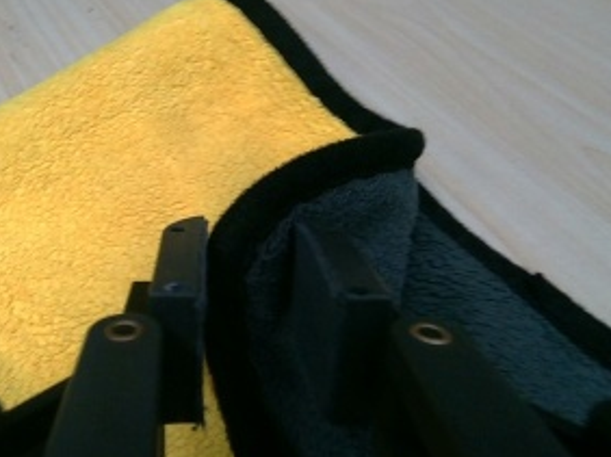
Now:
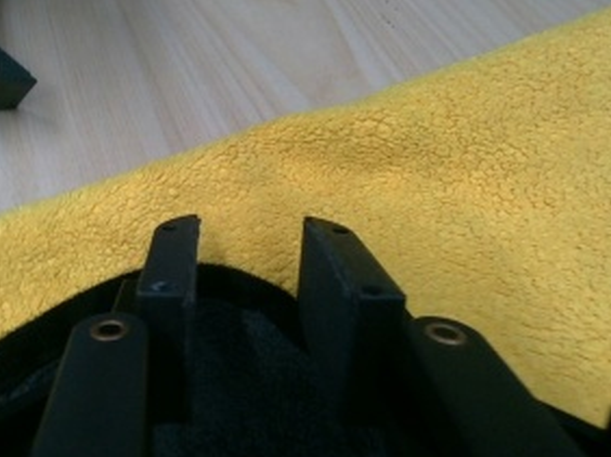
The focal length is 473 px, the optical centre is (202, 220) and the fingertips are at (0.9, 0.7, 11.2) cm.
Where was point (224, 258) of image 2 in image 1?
out of view
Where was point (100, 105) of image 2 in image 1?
out of view
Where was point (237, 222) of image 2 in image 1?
out of view
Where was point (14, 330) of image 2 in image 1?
out of view
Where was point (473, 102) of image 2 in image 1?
[4, 130]
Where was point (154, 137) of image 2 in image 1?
out of view
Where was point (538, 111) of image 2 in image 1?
[68, 125]
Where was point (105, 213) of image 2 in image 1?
out of view
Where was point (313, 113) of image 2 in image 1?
out of view
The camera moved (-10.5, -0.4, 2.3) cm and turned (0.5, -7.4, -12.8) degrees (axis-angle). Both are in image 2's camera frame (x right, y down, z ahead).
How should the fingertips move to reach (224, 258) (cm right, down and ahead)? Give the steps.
Match in image 1: out of view, so can't triangulate
Depth: about 9.4 cm
Right of the camera = (x - centre x) * depth / focal length = (224 - 202) * 9.4 / 473 = 0.4 cm
Down from the camera = (y - centre y) * depth / focal length = (258 - 220) * 9.4 / 473 = 0.8 cm
From the fingertips = (right, down, depth) - fingertips = (0.4, 0.8, 9.4) - (0.9, 0.7, 11.2) = (-0.5, 0.1, -1.8) cm
Between the fingers? yes
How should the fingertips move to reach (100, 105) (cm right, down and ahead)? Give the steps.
Match in image 1: out of view, so can't triangulate
Depth: about 15.8 cm
Right of the camera = (x - centre x) * depth / focal length = (100 - 202) * 15.8 / 473 = -3.4 cm
Down from the camera = (y - centre y) * depth / focal length = (105 - 220) * 15.8 / 473 = -3.8 cm
From the fingertips = (right, down, depth) - fingertips = (-3.4, -3.8, 15.8) - (0.9, 0.7, 11.2) = (-4.3, -4.5, 4.6) cm
Between the fingers? no
